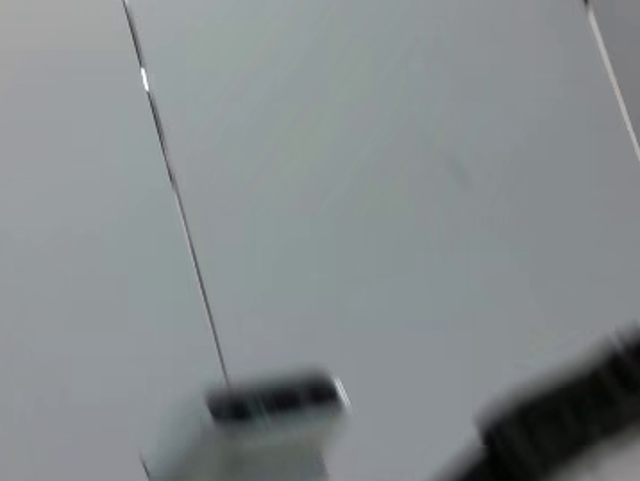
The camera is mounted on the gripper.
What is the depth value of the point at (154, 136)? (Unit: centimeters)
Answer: Roughly 88.2 centimeters.
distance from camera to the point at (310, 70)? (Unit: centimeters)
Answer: Roughly 91.5 centimeters.
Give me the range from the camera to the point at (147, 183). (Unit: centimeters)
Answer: Roughly 87.5 centimeters.
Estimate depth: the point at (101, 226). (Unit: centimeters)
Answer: Roughly 86.2 centimeters.
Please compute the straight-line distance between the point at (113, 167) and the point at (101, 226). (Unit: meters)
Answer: Roughly 0.049 meters.
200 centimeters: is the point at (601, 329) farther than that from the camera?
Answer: No.
